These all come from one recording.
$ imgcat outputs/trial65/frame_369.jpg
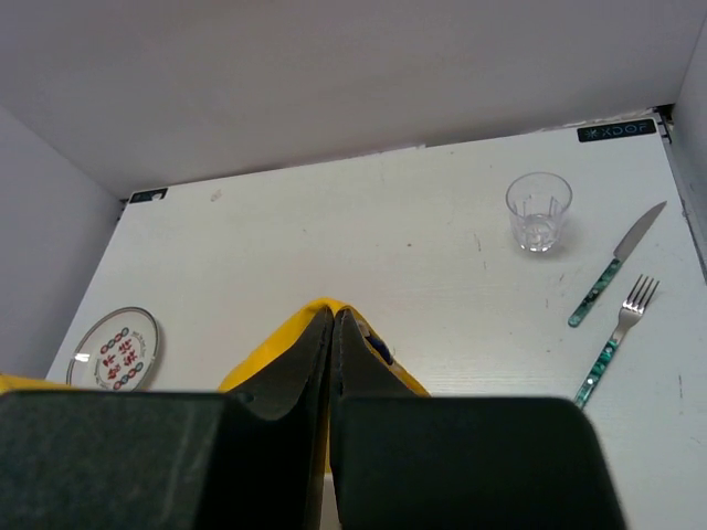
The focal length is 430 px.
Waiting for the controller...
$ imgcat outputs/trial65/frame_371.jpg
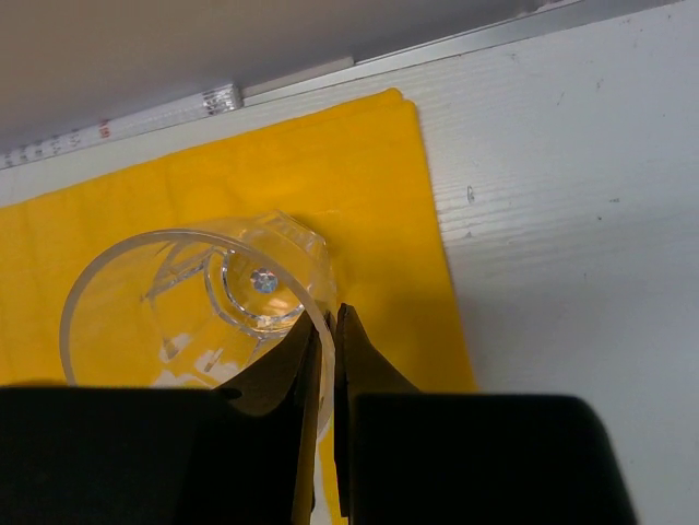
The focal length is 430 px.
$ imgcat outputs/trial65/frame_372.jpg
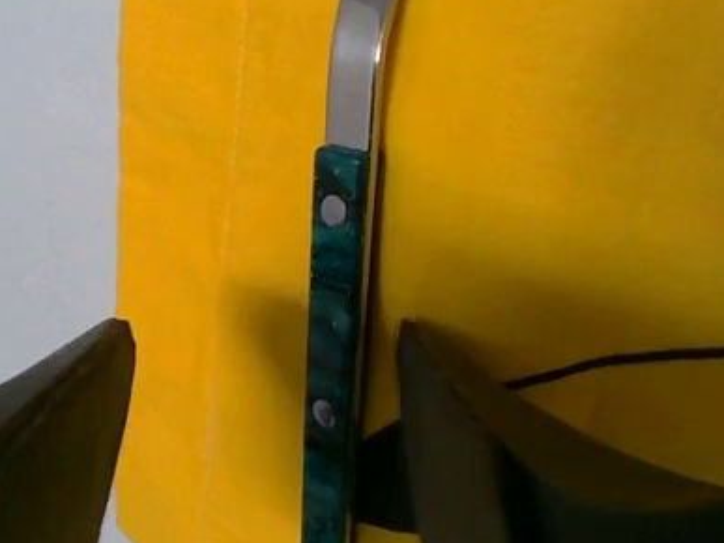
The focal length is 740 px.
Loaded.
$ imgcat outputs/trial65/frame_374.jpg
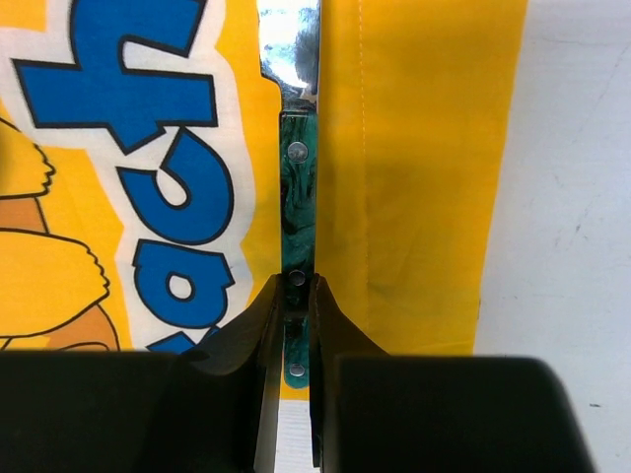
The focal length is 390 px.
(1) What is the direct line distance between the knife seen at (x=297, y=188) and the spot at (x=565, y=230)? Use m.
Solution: 0.099 metres
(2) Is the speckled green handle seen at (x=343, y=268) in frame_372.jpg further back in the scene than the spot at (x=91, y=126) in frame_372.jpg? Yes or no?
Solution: no
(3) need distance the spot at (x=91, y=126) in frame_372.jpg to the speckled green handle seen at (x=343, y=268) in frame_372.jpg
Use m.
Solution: 0.104 metres
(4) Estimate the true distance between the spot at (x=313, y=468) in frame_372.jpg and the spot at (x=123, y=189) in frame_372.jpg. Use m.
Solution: 0.092 metres
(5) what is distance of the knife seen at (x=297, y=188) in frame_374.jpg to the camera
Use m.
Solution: 0.125 metres
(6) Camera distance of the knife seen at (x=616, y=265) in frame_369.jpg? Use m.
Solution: 0.581 metres
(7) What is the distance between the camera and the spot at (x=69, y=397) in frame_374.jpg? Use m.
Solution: 0.031 metres
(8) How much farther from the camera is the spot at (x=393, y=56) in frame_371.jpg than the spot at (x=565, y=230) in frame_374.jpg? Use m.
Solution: 0.082 metres
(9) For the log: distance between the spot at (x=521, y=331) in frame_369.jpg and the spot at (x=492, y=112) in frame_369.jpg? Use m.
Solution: 0.400 metres
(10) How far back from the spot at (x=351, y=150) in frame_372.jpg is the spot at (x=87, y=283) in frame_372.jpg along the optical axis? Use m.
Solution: 0.086 metres
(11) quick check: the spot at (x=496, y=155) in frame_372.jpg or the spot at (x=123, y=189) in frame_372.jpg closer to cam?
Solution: the spot at (x=496, y=155) in frame_372.jpg
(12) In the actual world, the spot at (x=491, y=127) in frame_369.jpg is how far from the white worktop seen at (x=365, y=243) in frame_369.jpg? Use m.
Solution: 0.316 metres
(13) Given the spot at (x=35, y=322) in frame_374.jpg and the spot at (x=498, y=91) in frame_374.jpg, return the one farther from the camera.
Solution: the spot at (x=35, y=322) in frame_374.jpg
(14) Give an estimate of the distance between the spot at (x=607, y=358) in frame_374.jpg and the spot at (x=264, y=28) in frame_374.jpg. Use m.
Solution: 0.187 metres
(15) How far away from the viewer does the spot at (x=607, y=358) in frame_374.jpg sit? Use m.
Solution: 0.164 metres
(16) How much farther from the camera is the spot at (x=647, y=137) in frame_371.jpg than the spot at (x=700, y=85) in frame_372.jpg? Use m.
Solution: 0.085 metres
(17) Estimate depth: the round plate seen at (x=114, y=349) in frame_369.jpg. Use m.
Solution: 0.814 metres
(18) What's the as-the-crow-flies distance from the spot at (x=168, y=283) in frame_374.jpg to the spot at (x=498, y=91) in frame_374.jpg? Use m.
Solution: 0.148 metres
